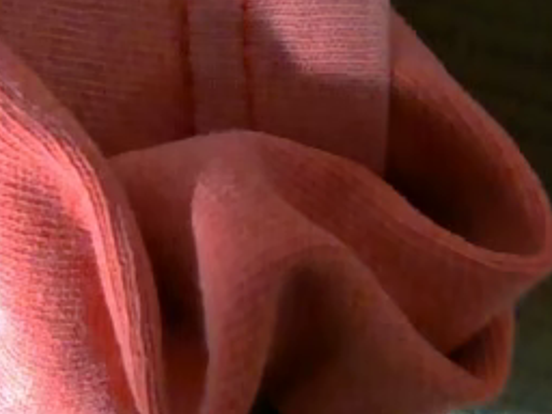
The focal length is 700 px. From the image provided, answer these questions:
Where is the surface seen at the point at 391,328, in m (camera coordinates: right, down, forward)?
(0.012, 0.013, 0.075)

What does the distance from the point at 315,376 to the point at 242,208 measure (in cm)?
2.1

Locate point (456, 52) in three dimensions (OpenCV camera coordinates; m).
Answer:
(0.020, -0.017, 0.078)

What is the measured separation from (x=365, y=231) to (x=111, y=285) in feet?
0.09

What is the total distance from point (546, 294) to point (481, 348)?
11mm

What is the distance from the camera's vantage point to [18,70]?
75 millimetres

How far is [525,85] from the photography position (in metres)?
0.08

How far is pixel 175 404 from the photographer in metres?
0.08

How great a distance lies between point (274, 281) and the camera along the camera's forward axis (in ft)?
0.23

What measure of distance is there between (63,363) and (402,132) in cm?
4.8

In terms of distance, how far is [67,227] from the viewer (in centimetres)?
7.7

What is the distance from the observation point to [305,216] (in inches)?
2.99

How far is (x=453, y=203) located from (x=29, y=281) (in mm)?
49

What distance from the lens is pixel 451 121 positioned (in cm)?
7.7

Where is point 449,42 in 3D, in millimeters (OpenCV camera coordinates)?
(19, -18, 78)

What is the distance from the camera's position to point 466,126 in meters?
0.08

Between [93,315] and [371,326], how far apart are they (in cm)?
3.2

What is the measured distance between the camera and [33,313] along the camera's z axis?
0.263 feet
